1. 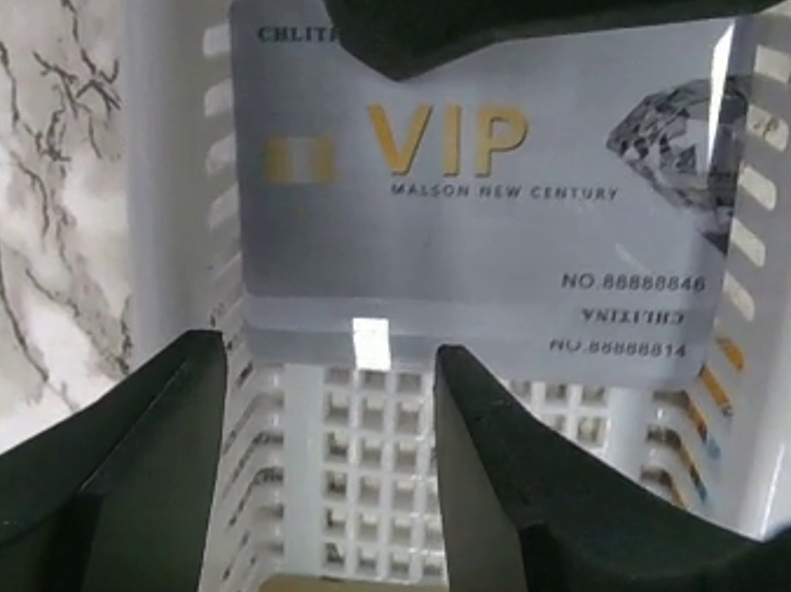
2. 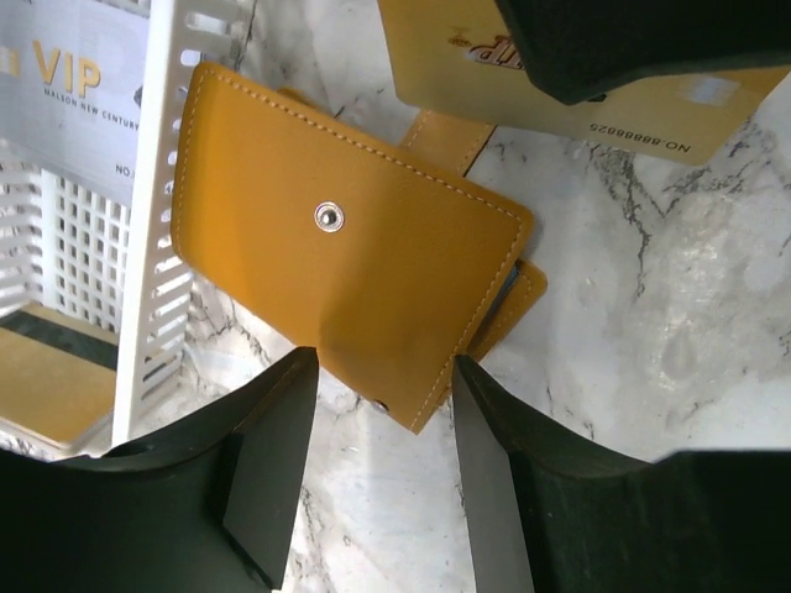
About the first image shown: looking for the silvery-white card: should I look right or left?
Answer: right
